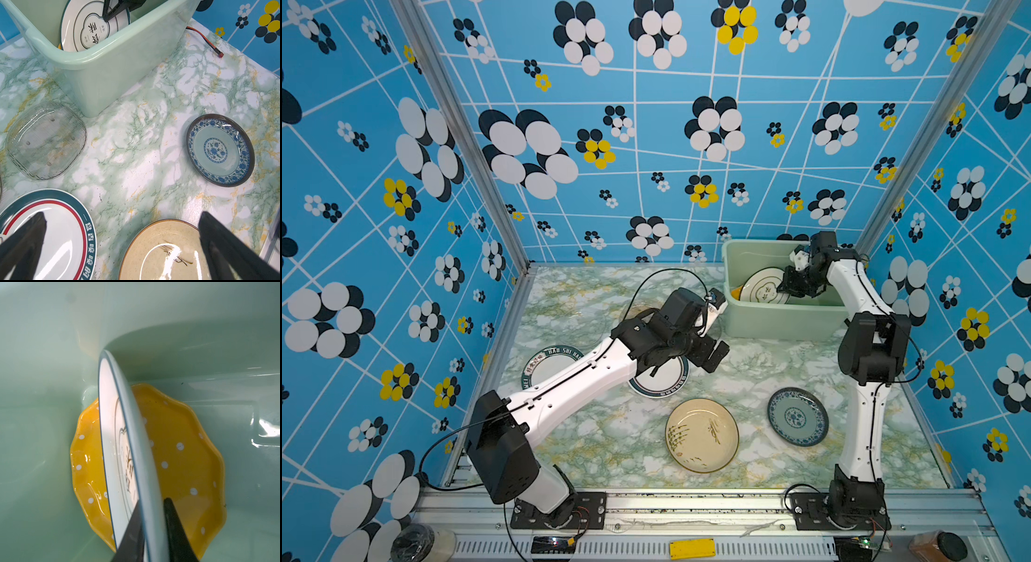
[request] Which direction and how far sideways to align the fingertips with the cream plate @ (162, 252), in centimeters?
[reply] The left/right displacement of the cream plate @ (162, 252) relative to the tool tip is 7.6 centimeters right.
[request] The cream plate @ (162, 252): does the gripper go up or down in its camera picture to point straight at it?
[reply] From the wrist cam's viewpoint, getting the tool on the cream plate @ (162, 252) means going down.
[request] I need the distance between the fingertips and the blue-white plate @ (220, 150). [centimeters]
[reply] The blue-white plate @ (220, 150) is located 34.5 centimeters from the end effector's fingertips.
[request] How much left-right adjustment before the fingers are lined up with the mint-green plastic bin @ (106, 73), in centimeters?
[reply] The lateral shift required before the jaws line up with the mint-green plastic bin @ (106, 73) is 2.0 centimeters left.
[request] By how much should the gripper move forward to bring its tips level with the mint-green plastic bin @ (106, 73), in centimeters?
[reply] Only counting the approach direction, the mint-green plastic bin @ (106, 73) is forward of the fingertip plane by 19.4 centimeters.
[request] Along the gripper's pointing direction, how far is the fingertip plane from the cream plate @ (162, 252), in centimeters?
[reply] Looking down the gripper's axis, the fingertips are behind the cream plate @ (162, 252) by 9.4 centimeters.
